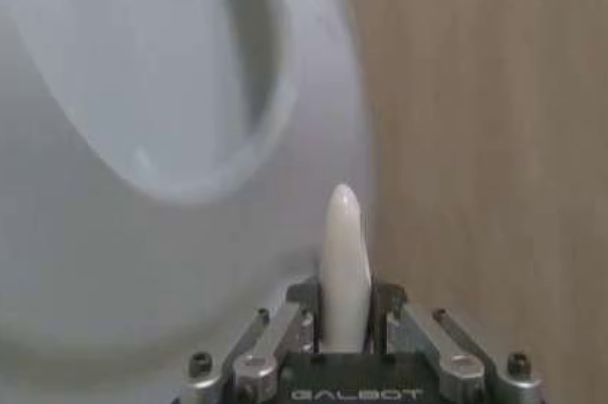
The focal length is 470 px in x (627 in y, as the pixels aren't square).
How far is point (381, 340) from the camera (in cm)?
18.1
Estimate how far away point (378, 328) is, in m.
0.181
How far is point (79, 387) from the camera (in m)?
0.259
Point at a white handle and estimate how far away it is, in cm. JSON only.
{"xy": [343, 256], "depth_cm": 19.3}
